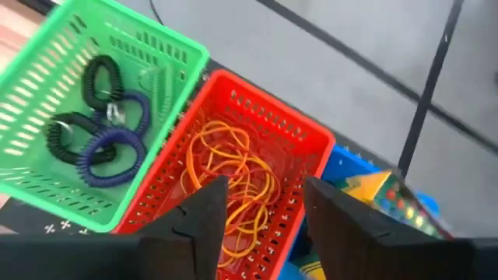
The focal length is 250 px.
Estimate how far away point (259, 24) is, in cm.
139.0
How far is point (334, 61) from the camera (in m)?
1.443
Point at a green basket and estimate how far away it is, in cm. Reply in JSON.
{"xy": [54, 86], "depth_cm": 20.0}
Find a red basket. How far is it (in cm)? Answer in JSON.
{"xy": [257, 156], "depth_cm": 23.4}
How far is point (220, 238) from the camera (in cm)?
8.9
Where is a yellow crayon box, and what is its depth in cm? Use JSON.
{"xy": [381, 195], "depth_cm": 16.1}
